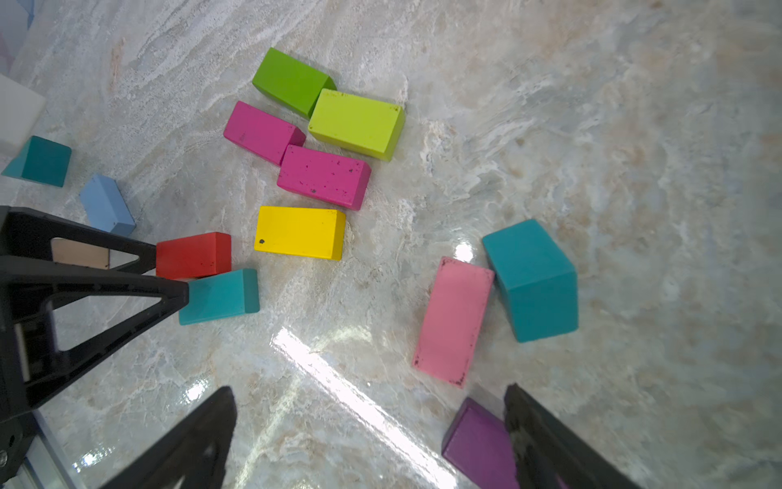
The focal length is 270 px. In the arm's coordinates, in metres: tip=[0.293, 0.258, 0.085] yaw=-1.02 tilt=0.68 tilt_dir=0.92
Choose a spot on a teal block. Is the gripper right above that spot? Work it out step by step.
Teal block: at (533, 269)
Where the gripper would land: (409, 355)
Error right in the image ≈ 0.065 m
Error up in the image ≈ 0.046 m
Image right, in the arm's axes = (cos(yaw), sin(yaw)) = (cos(-1.02), sin(-1.02)) = (0.523, -0.852)
Image up, in the arm's axes = (-sin(yaw), cos(yaw)) = (0.852, 0.523)
Move = error right · image right + error up · image up = 0.065 · (0.523, -0.852) + 0.046 · (0.852, 0.523) = (0.073, -0.031) m
New position = tip + move = (0.293, 0.258) + (0.073, -0.031) = (0.366, 0.227) m
Distance to move = √(0.073² + (-0.031)²) = 0.079 m
Lined up (within 0.02 m)? 0.079 ≥ 0.02, so no
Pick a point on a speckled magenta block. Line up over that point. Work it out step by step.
Speckled magenta block: at (330, 177)
Where the gripper would land: (409, 355)
Error right in the image ≈ -0.049 m
Error up in the image ≈ 0.104 m
Image right, in the arm's axes = (cos(yaw), sin(yaw)) = (cos(-1.02), sin(-1.02)) = (0.523, -0.852)
Image up, in the arm's axes = (-sin(yaw), cos(yaw)) = (0.852, 0.523)
Move = error right · image right + error up · image up = -0.049 · (0.523, -0.852) + 0.104 · (0.852, 0.523) = (0.063, 0.096) m
New position = tip + move = (0.293, 0.258) + (0.063, 0.096) = (0.356, 0.354) m
Distance to move = √(0.063² + 0.096²) = 0.115 m
Lined up already (within 0.02 m)? 0.115 ≥ 0.02, so no
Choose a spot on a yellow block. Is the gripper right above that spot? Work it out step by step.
Yellow block: at (297, 231)
Where the gripper would land: (409, 355)
Error right in the image ≈ -0.071 m
Error up in the image ≈ 0.071 m
Image right, in the arm's axes = (cos(yaw), sin(yaw)) = (cos(-1.02), sin(-1.02)) = (0.523, -0.852)
Image up, in the arm's axes = (-sin(yaw), cos(yaw)) = (0.852, 0.523)
Move = error right · image right + error up · image up = -0.071 · (0.523, -0.852) + 0.071 · (0.852, 0.523) = (0.023, 0.098) m
New position = tip + move = (0.293, 0.258) + (0.023, 0.098) = (0.316, 0.356) m
Distance to move = √(0.023² + 0.098²) = 0.101 m
Lined up (within 0.02 m)? 0.101 ≥ 0.02, so no
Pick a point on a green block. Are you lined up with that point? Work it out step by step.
Green block: at (286, 80)
Where the gripper would land: (409, 355)
Error right in the image ≈ -0.085 m
Error up in the image ≈ 0.175 m
Image right, in the arm's axes = (cos(yaw), sin(yaw)) = (cos(-1.02), sin(-1.02)) = (0.523, -0.852)
Image up, in the arm's axes = (-sin(yaw), cos(yaw)) = (0.852, 0.523)
Move = error right · image right + error up · image up = -0.085 · (0.523, -0.852) + 0.175 · (0.852, 0.523) = (0.105, 0.164) m
New position = tip + move = (0.293, 0.258) + (0.105, 0.164) = (0.398, 0.422) m
Distance to move = √(0.105² + 0.164²) = 0.195 m
Lined up (within 0.02 m)? 0.195 ≥ 0.02, so no
